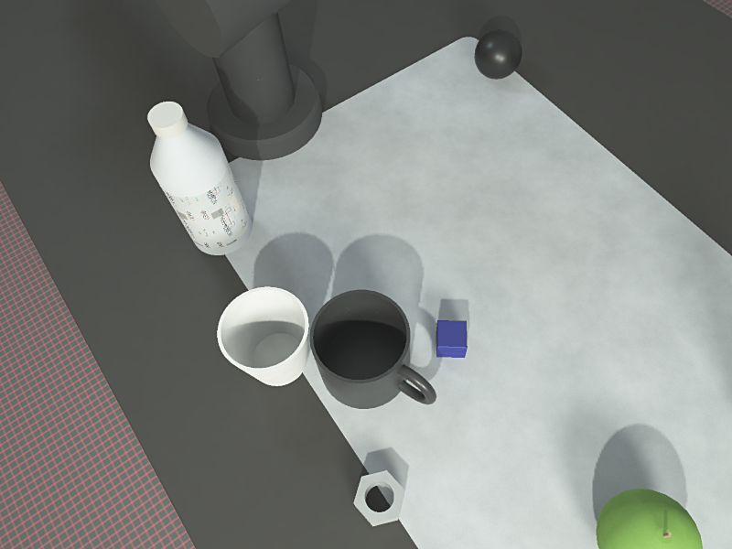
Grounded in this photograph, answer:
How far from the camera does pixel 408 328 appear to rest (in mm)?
506

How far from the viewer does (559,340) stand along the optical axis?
57.4cm

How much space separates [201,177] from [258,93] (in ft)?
0.520

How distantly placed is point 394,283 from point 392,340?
0.217ft

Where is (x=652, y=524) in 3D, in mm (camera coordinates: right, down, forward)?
(210, 183, 432)

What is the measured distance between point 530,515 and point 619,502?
0.078 m

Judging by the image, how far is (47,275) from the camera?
4.773 feet

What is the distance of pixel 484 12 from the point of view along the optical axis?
31.76 inches

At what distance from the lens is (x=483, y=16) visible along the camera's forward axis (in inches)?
31.62

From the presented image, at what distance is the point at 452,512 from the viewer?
1.659ft

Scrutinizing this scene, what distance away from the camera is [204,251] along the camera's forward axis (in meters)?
0.642

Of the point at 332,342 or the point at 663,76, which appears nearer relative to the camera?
the point at 332,342

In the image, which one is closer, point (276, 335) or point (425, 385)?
point (425, 385)

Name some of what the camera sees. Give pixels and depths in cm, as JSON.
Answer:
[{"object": "nut", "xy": [371, 483], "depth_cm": 50.1}, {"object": "cup", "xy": [265, 335], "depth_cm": 58.6}, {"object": "mug", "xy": [365, 350], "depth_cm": 57.6}, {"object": "ball", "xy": [498, 54], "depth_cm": 69.8}]

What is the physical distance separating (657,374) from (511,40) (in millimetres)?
410

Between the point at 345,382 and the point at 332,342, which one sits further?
the point at 332,342

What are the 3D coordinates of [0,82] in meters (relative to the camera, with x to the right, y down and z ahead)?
(-0.491, -0.258, 0.793)

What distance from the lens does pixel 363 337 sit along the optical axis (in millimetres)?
583
